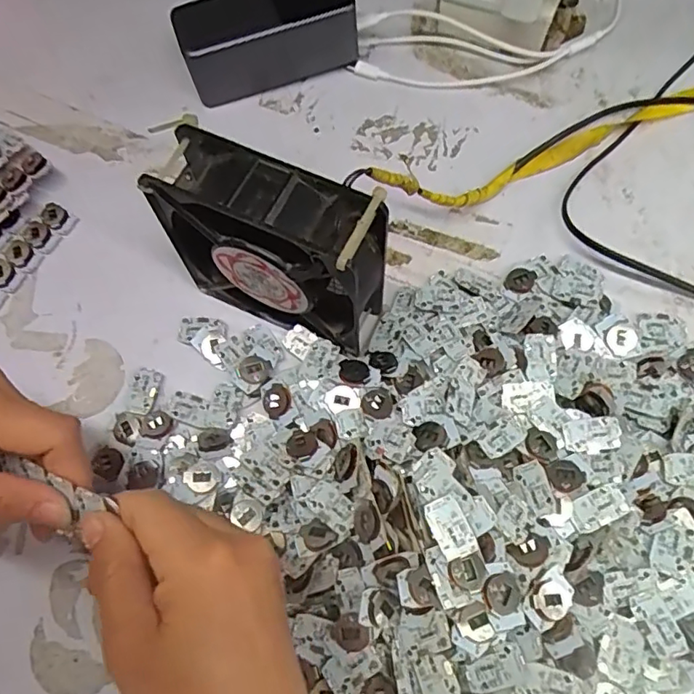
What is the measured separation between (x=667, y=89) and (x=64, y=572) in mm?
532

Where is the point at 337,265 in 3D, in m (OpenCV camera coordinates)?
(-0.004, -0.036, 0.251)

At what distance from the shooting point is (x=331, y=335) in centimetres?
34.7

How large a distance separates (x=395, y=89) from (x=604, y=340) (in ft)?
0.82

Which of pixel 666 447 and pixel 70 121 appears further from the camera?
pixel 70 121

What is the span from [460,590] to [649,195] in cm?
30.5

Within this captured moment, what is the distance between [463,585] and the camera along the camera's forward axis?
26.6cm

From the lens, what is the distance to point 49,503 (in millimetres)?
247

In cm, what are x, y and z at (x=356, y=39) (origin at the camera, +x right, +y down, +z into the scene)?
(0.7, -23.4, 43.2)

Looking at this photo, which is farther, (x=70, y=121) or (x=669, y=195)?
(x=70, y=121)

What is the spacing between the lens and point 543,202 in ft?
1.29

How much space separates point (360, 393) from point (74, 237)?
24.2 cm

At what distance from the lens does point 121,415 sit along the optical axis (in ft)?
1.13

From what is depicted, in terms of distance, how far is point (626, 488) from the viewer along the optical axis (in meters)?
0.30

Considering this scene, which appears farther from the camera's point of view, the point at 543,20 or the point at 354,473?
the point at 543,20

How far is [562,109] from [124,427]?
389 mm

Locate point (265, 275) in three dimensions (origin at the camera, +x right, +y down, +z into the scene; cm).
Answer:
(-4.4, -3.9, 30.6)

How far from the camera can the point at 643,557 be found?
0.954 feet

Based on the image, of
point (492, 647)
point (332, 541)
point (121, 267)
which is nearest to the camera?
point (492, 647)

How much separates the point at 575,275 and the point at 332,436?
0.633 feet

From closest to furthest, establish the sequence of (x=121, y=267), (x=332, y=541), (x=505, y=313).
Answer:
(x=332, y=541), (x=505, y=313), (x=121, y=267)

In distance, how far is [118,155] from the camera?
430mm

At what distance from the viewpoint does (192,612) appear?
20.4 cm
